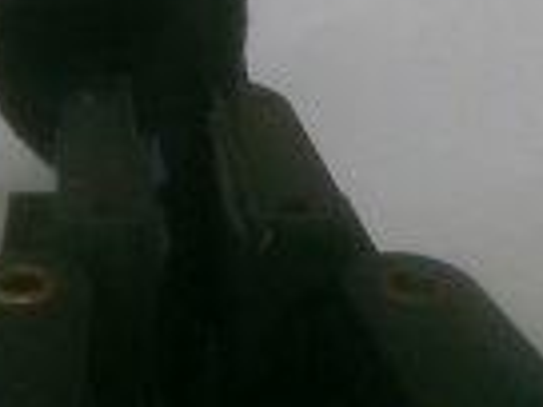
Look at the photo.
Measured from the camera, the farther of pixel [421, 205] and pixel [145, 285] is pixel [421, 205].
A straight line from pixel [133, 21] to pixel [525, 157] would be 278 mm long.
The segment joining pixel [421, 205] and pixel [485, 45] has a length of 71 mm.
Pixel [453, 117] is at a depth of 361 mm.
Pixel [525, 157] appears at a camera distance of 365 mm.
